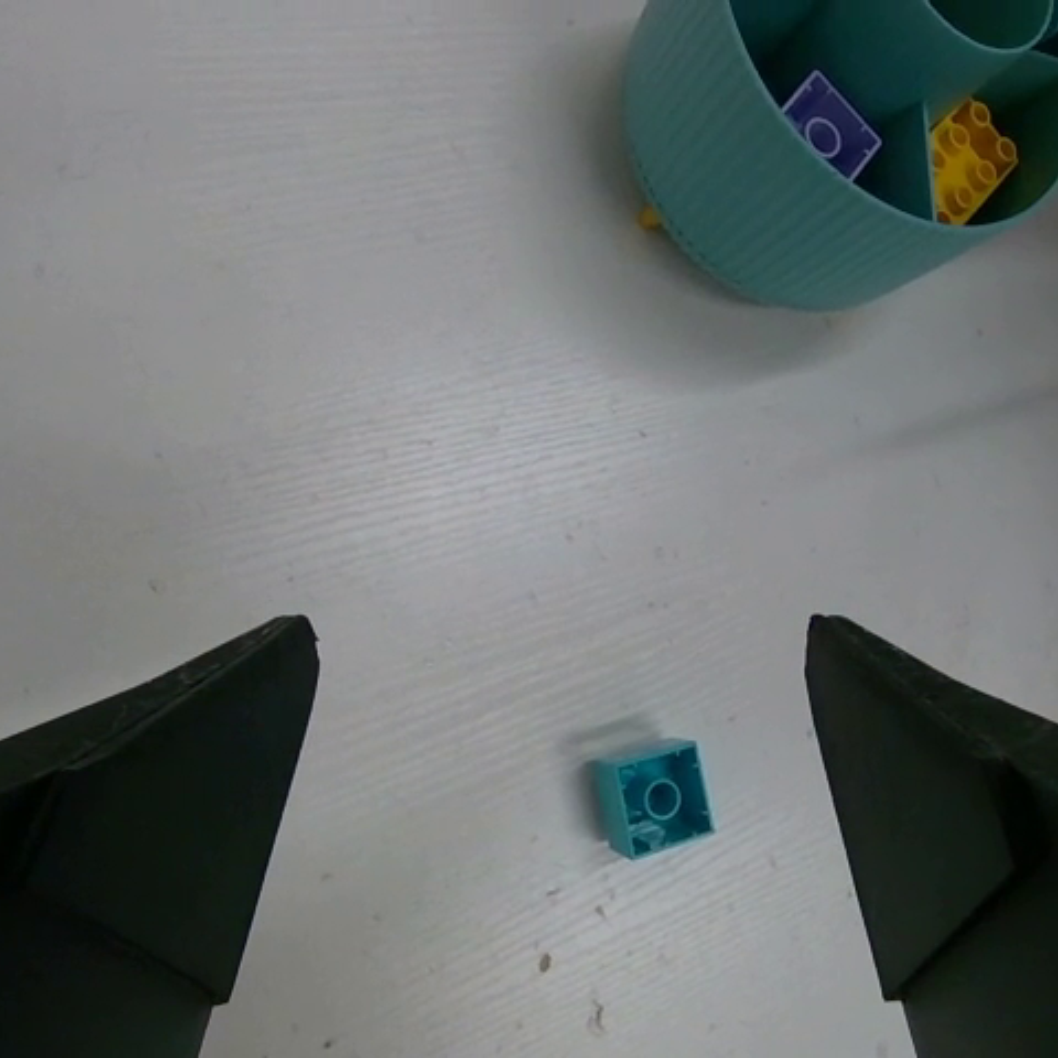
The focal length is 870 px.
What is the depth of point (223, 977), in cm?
11.3
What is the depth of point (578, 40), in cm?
34.0
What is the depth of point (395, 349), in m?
0.296
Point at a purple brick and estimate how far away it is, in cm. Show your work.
Location: (829, 122)
Opposite edges: (797, 91), (867, 161)
Size in pixels = sqrt((867 - 797)^2 + (161 - 91)^2) = 99 px
Actual size: about 3.2 cm
Distance = focal length * actual size / size in pixels = 870 * 3.2 / 99 = 28.1 cm
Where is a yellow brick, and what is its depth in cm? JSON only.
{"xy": [973, 155], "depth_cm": 30.6}
